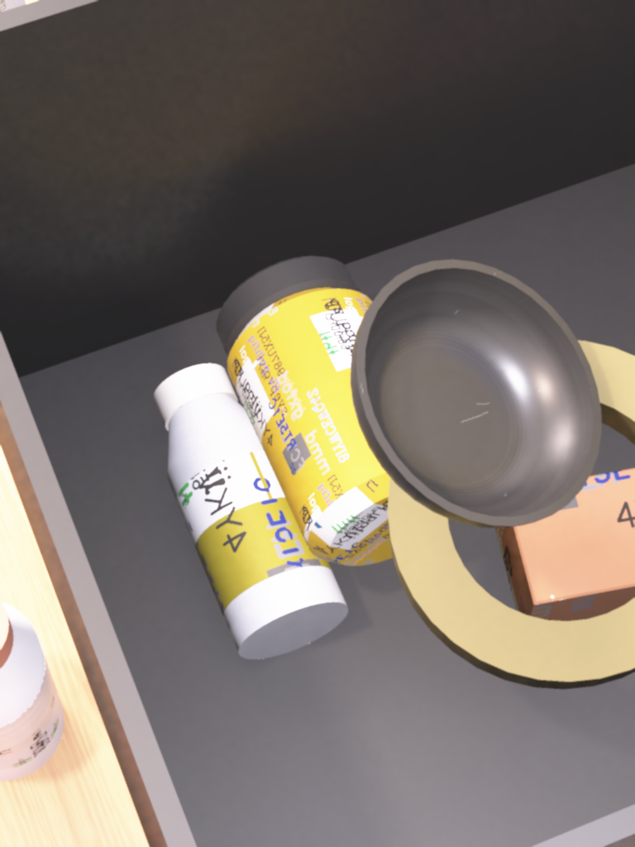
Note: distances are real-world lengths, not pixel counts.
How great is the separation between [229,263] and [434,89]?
11.1 cm

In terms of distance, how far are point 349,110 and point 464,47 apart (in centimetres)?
4.7

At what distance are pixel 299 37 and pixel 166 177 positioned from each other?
0.08m

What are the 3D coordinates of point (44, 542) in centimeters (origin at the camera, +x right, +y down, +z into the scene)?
(-8.8, 3.8, 62.5)

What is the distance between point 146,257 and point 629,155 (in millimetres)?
219

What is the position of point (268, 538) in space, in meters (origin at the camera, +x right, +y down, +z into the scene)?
(-0.018, 0.042, 0.707)

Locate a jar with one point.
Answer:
[309, 401]

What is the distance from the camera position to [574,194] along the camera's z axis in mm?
823

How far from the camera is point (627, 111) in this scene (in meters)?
0.79

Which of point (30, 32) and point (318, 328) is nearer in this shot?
point (30, 32)

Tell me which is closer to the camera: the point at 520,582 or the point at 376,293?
the point at 520,582

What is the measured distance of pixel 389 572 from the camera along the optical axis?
29.47 inches

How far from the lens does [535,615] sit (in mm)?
716

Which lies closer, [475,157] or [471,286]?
[471,286]

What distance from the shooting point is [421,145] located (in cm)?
74.8

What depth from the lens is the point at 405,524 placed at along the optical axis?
2.106 feet

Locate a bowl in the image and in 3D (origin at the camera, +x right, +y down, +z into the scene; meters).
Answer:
(475,395), at (0.052, -0.009, 0.643)

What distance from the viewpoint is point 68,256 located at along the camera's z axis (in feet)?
2.35

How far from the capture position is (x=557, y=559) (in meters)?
0.71
